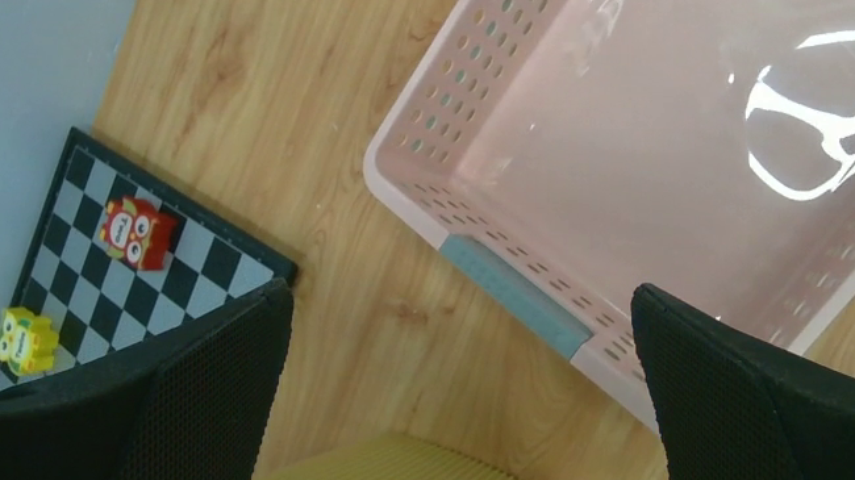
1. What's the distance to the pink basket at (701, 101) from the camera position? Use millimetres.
317 mm.
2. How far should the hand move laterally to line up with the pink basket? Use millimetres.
131 mm right.
